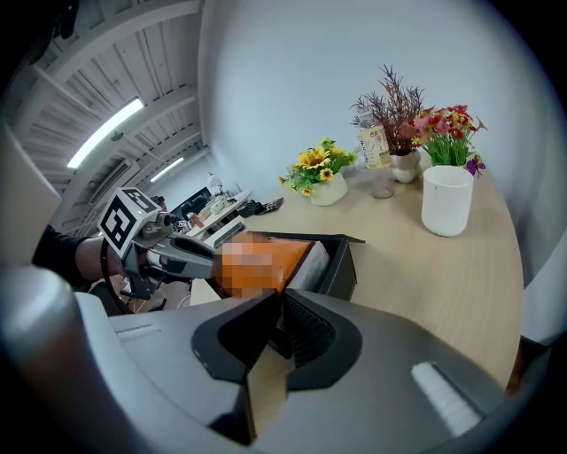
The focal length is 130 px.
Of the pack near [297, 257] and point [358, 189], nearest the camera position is the pack near [297, 257].
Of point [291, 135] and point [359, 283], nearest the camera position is point [359, 283].
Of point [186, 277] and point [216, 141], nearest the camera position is point [186, 277].
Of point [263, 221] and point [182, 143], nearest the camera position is point [263, 221].
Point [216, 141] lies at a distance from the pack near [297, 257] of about 131 inches.
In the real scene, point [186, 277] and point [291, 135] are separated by 46 inches, point to point.
